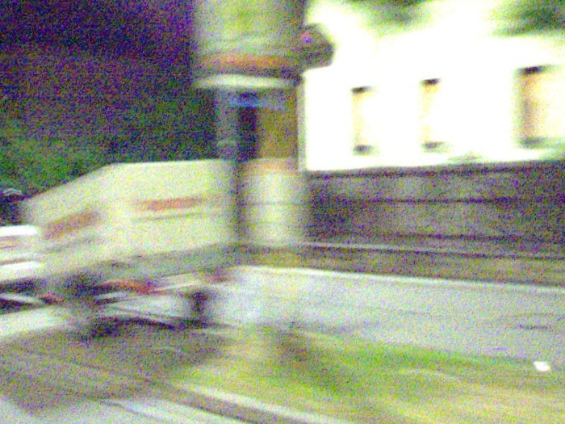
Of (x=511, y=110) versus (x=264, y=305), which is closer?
(x=264, y=305)

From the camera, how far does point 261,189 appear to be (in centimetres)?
778

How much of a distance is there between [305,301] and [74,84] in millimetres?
24901

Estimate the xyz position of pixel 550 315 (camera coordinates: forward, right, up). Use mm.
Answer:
(7755, 2677, -1004)

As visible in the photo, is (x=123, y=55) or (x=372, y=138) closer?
(x=372, y=138)

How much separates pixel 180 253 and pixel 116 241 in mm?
606

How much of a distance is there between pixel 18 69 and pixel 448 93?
21.7 meters

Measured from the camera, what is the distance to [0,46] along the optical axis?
103ft

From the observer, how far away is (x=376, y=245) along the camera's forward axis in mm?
11698

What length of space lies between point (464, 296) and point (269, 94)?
337 cm

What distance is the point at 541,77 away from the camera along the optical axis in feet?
43.6

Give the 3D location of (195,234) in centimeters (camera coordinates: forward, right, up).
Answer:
(814, -82, -21)

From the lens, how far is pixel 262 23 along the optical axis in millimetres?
7443

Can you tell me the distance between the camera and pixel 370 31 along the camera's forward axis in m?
15.8

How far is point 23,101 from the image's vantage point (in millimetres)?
31339

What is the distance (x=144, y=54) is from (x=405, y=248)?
24937 millimetres

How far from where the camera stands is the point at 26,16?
3479 cm

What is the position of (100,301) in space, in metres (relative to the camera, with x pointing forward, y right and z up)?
(8.13, -1.71, -0.84)

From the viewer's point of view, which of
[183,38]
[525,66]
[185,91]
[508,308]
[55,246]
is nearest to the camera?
[508,308]

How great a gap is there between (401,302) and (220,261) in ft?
7.28

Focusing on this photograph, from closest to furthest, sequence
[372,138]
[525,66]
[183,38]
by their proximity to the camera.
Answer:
[525,66], [372,138], [183,38]

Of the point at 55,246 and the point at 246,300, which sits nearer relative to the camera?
the point at 55,246

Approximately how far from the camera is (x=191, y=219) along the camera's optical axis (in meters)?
8.15
